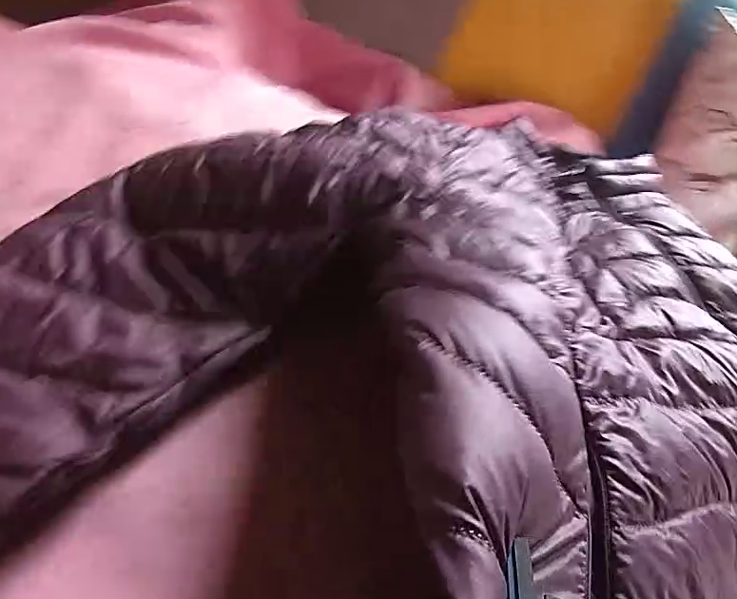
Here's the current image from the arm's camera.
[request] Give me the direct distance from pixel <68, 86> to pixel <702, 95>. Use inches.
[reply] 40.5 in
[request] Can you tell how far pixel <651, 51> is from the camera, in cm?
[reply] 94.3 cm
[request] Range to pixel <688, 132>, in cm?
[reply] 96.6 cm
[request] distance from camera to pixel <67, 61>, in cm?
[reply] 38.5 cm
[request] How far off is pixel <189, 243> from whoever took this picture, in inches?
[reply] 7.1 in
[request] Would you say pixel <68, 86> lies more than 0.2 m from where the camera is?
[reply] yes
